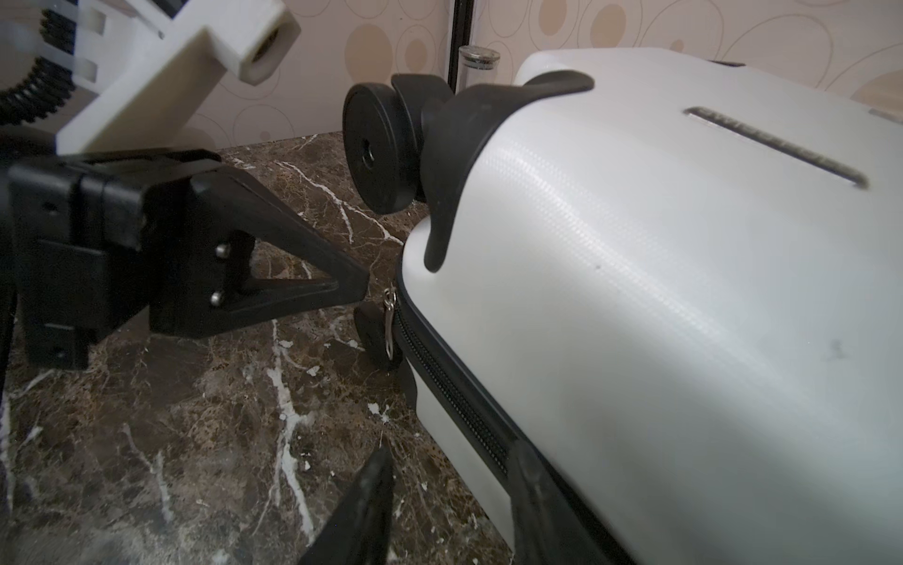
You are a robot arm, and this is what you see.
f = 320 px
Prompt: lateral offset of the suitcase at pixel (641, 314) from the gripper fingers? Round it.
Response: 5 centimetres to the right

